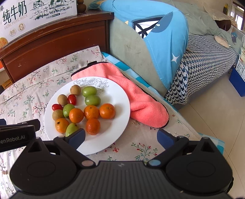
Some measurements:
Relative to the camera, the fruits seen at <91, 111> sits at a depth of 21.9 cm.
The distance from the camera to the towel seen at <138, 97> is 26.7 cm.
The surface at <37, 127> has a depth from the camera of 14.1 cm.
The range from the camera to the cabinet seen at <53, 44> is 32.3 cm.
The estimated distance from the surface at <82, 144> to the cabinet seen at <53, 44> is 36.1 cm.
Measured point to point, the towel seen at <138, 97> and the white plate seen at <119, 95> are 4.3 cm apart.
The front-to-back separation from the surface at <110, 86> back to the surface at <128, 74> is 8.7 cm.
